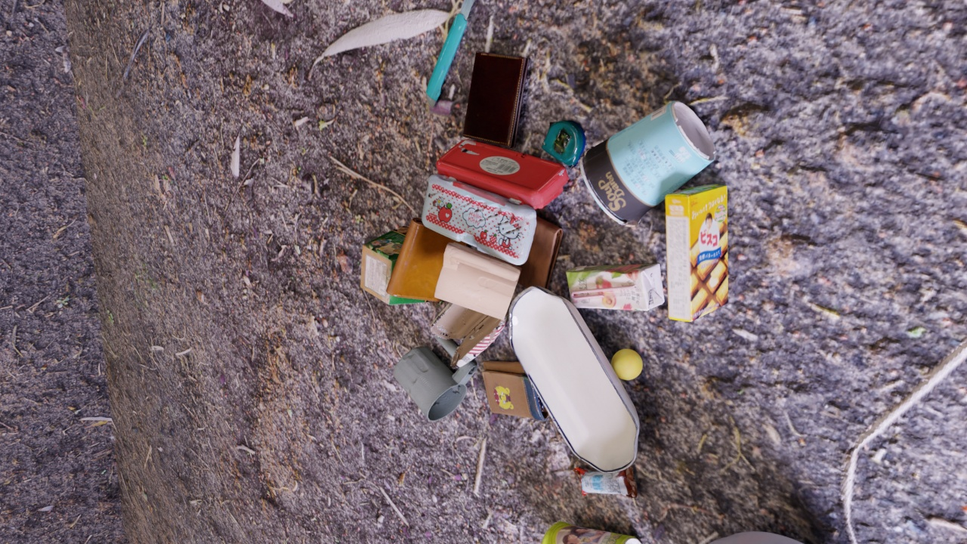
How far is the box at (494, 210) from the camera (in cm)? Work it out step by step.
Endpoints: (427, 180), (536, 226)
Actual size ≈ 16.2 cm
Size in pixels = √((536 − 427)² + (226 − 180)²) = 118 px
Focal length ≈ 690 px
Depth = focal length × actual size ÷ size in pixels = 690 × 16.2 ÷ 118 = 94.7 cm
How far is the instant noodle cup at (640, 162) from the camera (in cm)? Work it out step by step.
Endpoints: (595, 201), (700, 118)
Actual size ≈ 15.1 cm
Size in pixels = √((700 − 595)² + (201 − 118)²) = 134 px
Depth = focal length × actual size ÷ size in pixels = 690 × 15.1 ÷ 134 = 77.8 cm
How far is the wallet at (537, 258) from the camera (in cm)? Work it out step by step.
Endpoints: (538, 216), (519, 290)
Actual size ≈ 11.0 cm
Size in pixels = √((538 − 519)² + (290 − 216)²) = 76 px
Depth = focal length × actual size ÷ size in pixels = 690 × 11.0 ÷ 76 = 99.9 cm
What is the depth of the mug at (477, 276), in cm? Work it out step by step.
Endpoints: (440, 270), (514, 294)
Actual size ≈ 10.7 cm
Size in pixels = √((514 − 440)² + (294 − 270)²) = 78 px
Depth = focal length × actual size ÷ size in pixels = 690 × 10.7 ÷ 78 = 94.7 cm
